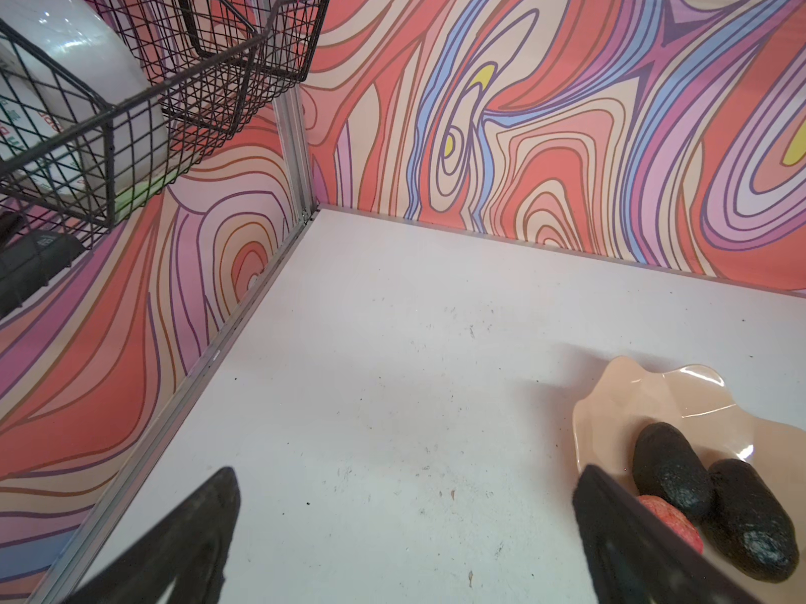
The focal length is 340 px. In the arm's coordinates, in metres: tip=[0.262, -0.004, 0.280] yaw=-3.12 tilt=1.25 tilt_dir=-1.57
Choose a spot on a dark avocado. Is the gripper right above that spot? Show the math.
Dark avocado: at (749, 529)
Going straight down, the gripper lands: below the picture
Offset right in the picture ~ 0.317 m
Offset up in the picture ~ 0.041 m
Picture right, in the arm's axes = (cos(yaw), sin(yaw)) = (cos(-3.12), sin(-3.12)) = (-1.000, -0.022)
Picture up, in the arm's axes = (-sin(yaw), cos(yaw)) = (0.022, -1.000)
Move = offset right * picture right + offset up * picture up = 0.317 * (-1.000, -0.022) + 0.041 * (0.022, -1.000) = (-0.316, -0.048) m
Target = tip + move = (0.262, -0.004) + (-0.316, -0.048) = (-0.054, -0.052) m
Length of the move = sqrt((-0.316)**2 + (-0.048)**2) = 0.320 m
Lined up (within 0.02 m)? 0.320 >= 0.02, so no
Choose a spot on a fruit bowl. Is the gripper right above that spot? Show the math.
Fruit bowl: at (634, 397)
Going straight down, the gripper lands: below the picture
Offset right in the picture ~ 0.282 m
Offset up in the picture ~ 0.165 m
Picture right, in the arm's axes = (cos(yaw), sin(yaw)) = (cos(-3.12), sin(-3.12)) = (-1.000, -0.022)
Picture up, in the arm's axes = (-sin(yaw), cos(yaw)) = (0.022, -1.000)
Move = offset right * picture right + offset up * picture up = 0.282 * (-1.000, -0.022) + 0.165 * (0.022, -1.000) = (-0.278, -0.171) m
Target = tip + move = (0.262, -0.004) + (-0.278, -0.171) = (-0.016, -0.175) m
Length of the move = sqrt((-0.278)**2 + (-0.171)**2) = 0.326 m
Lined up (within 0.02 m)? 0.326 >= 0.02, so no
